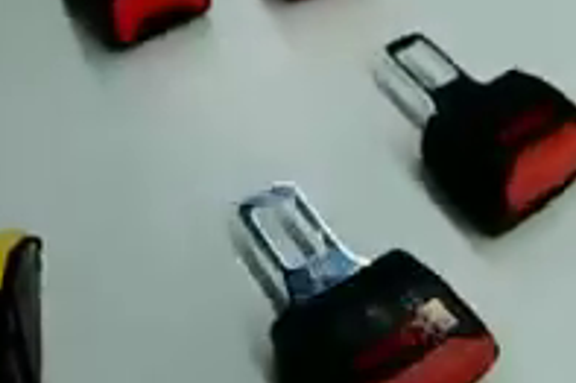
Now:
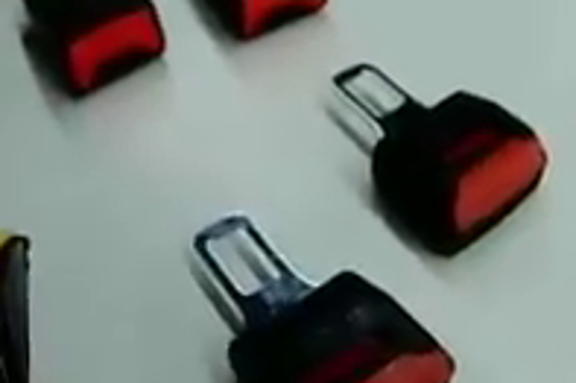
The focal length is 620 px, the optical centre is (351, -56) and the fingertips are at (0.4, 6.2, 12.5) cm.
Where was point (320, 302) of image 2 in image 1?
[367, 280]
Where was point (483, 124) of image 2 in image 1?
[538, 105]
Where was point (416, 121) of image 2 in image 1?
[469, 97]
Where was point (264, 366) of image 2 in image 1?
[304, 344]
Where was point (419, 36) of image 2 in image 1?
[474, 7]
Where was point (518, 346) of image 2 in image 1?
[563, 333]
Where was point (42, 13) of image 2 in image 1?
out of view
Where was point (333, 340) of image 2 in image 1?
[381, 321]
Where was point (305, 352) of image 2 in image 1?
[350, 331]
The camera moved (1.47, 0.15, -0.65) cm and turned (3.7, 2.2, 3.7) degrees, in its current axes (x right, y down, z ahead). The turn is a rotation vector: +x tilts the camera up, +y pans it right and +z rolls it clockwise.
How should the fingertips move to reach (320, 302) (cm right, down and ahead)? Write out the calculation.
Same point in image 1: (367, 280)
Lens distortion: too large to triangulate
Depth by eye ≈ 15.1 cm
Right of the camera ≈ -0.9 cm
Down from the camera ≈ 9.9 cm
Offset = (right, down, depth) − fingertips = (-0.9, 9.9, 15.1) − (0.4, 6.2, 12.5) = (-1.3, 3.7, 2.6) cm
If I closed now, would that point be between the fingertips? no
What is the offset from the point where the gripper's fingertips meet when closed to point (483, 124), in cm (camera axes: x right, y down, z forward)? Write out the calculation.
Same point in image 1: (538, 105)
Lens distortion: too large to triangulate
Depth by eye ≈ 21.0 cm
Right of the camera ≈ 4.7 cm
Down from the camera ≈ 6.4 cm
Offset = (right, down, depth) − fingertips = (4.7, 6.4, 21.0) − (0.4, 6.2, 12.5) = (4.3, 0.2, 8.5) cm
If I closed now, would that point be between the fingertips? no
